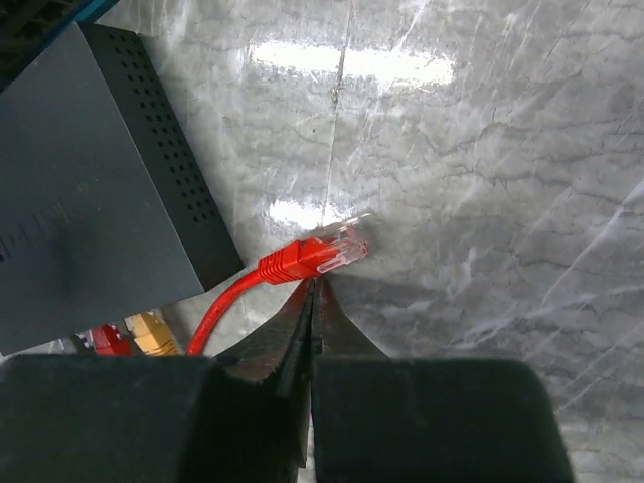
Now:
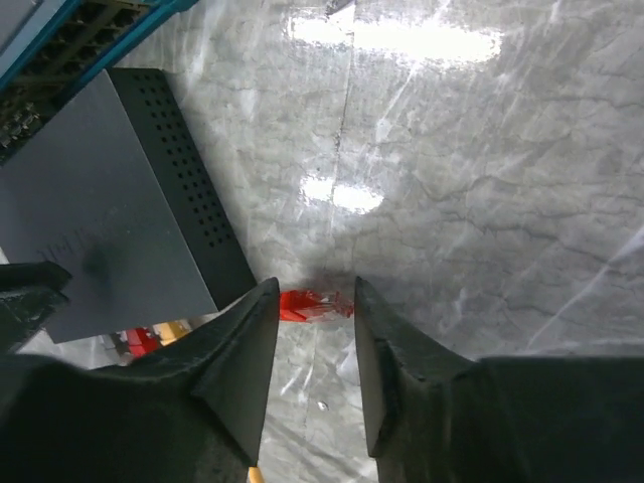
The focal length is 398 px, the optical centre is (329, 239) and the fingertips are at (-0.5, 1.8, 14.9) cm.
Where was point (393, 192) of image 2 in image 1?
[396, 149]
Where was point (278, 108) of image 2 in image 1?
[269, 67]
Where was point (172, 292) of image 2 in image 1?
[150, 275]
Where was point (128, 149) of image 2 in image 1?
[101, 114]
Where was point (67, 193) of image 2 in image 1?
[26, 172]
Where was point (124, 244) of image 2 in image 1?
[93, 225]
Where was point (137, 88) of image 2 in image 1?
[112, 47]
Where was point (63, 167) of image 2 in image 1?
[23, 141]
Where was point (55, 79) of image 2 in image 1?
[14, 45]
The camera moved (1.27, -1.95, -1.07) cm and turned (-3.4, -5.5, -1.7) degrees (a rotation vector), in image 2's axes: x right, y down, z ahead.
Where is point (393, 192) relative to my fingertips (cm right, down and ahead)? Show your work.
Match in image 1: (396, 149)
Lens distortion: small
Corrected for the turn = (396, 149) rotated by (3.4, 5.5, 1.7) degrees = (441, 124)
Parallax in y = 124 - 192 = -68 px
Pixels from centre = 124 - 239 = -115 px
Depth = (focal length · move down - pixels from centre · move ahead) / parallax = (398 · (-1.95) - (-115) · (-1.07)) / (-68) = (-776.1 - 123.05) / (-68) = -899.15 / (-68) = 13.2 cm
Right of the camera = (x - centre x) · depth / focal length = (393 - 329) · 13.2 / 398 = 2.1 cm
Down from the camera = (y - centre y) · depth / focal length = (192 - 239) · 13.2 / 398 = -1.6 cm
Offset = (right, down, depth) - fingertips = (2.1, -1.6, 13.2) - (-0.5, 1.8, 14.9) = (2.6, -3.4, -1.7) cm
Is that point where the fingertips would close? no
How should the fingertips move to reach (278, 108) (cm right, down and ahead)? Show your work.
Match in image 1: (269, 67)
Lens distortion: small
Corrected for the turn = (269, 67) rotated by (3.4, 5.5, 1.7) degrees = (312, 39)
Parallax in y = 39 - 108 = -69 px
Pixels from centre = 39 - 239 = -200 px
Depth = (focal length · move down - pixels from centre · move ahead) / parallax = (398 · (-1.95) - (-200) · (-1.07)) / (-69) = (-776.1 - 214) / (-69) = -990.1 / (-69) = 14.3 cm
Right of the camera = (x - centre x) · depth / focal length = (278 - 329) · 14.3 / 398 = -1.8 cm
Down from the camera = (y - centre y) · depth / focal length = (108 - 239) · 14.3 / 398 = -4.7 cm
Offset = (right, down, depth) - fingertips = (-1.8, -4.7, 14.3) - (-0.5, 1.8, 14.9) = (-1.3, -6.5, -0.6) cm
Is that point where the fingertips would close? no
